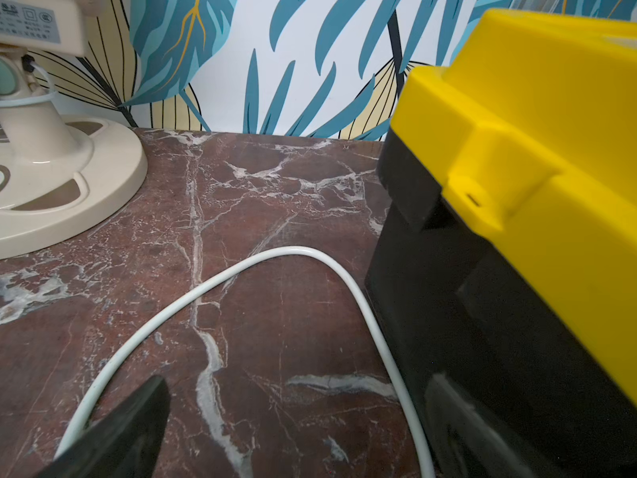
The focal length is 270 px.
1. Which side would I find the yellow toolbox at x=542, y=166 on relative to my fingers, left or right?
right
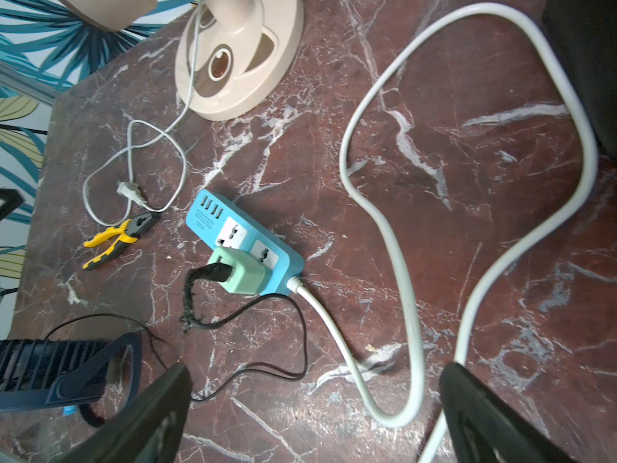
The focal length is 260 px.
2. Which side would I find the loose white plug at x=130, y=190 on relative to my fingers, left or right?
left
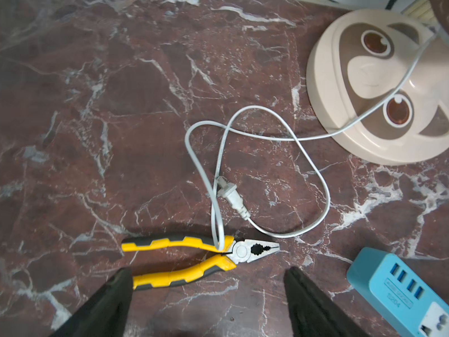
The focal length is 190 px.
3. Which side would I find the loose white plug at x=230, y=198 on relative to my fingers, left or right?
right
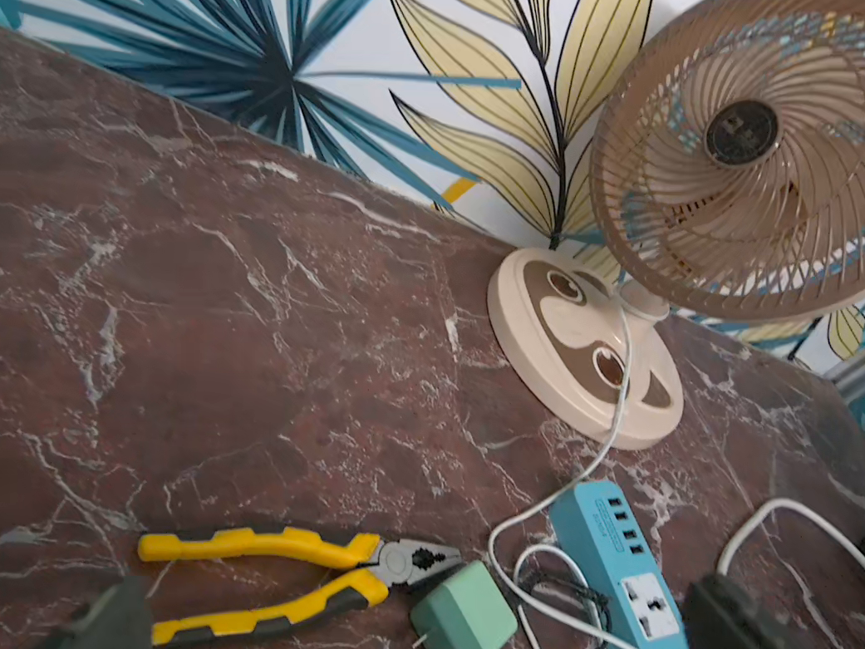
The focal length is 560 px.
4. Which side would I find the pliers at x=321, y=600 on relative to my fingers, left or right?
left
